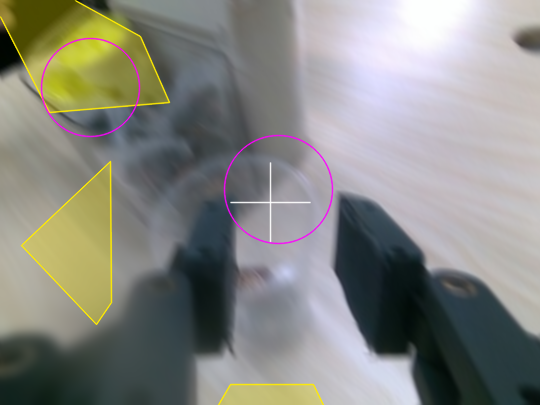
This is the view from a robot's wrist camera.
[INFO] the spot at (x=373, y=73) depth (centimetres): 35.3
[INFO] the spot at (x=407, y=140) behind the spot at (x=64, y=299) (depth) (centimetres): 4.5
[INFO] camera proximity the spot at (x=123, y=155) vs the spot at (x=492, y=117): spot at (x=123, y=155)
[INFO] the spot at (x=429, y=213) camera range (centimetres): 24.6
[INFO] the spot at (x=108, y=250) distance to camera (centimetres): 26.7
